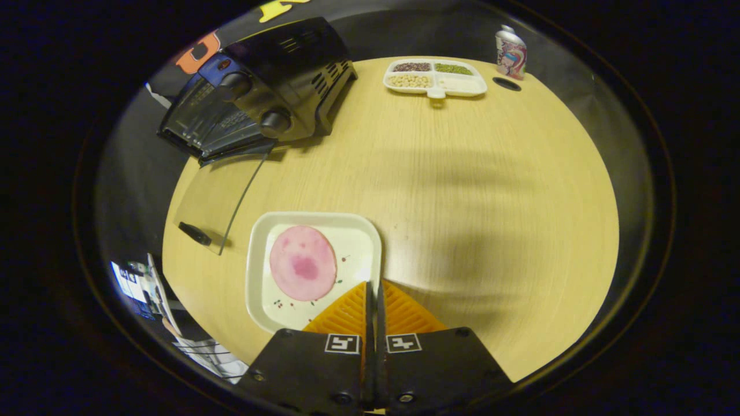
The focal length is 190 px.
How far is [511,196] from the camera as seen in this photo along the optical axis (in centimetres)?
13.5

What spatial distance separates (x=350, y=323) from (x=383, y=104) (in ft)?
0.890

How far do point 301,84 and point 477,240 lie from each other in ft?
0.796

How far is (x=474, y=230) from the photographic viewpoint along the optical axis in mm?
137

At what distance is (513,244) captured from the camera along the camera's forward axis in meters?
0.122

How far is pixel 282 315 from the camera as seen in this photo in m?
0.149

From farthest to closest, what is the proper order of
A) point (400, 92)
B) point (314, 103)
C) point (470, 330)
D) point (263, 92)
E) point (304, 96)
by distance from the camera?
point (400, 92) → point (314, 103) → point (304, 96) → point (263, 92) → point (470, 330)

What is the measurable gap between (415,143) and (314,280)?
0.603ft

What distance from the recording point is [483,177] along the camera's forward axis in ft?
0.486

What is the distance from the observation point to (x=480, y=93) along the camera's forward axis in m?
0.165

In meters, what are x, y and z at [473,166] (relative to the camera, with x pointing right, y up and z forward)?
(0.098, 0.050, 0.154)

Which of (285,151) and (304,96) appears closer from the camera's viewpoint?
(304,96)

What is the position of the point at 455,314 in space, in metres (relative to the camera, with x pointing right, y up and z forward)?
(0.069, -0.095, 0.118)

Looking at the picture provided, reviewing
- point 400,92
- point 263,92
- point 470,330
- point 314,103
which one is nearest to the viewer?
point 470,330

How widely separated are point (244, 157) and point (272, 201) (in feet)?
0.446

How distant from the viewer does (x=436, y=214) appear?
0.494ft

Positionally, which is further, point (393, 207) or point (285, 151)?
point (285, 151)

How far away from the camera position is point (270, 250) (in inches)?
6.99

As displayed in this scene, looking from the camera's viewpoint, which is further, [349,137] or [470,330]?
[349,137]

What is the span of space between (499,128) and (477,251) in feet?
0.540

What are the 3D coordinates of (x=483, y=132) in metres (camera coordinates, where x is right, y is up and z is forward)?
(0.127, 0.103, 0.162)

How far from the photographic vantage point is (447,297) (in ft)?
0.412
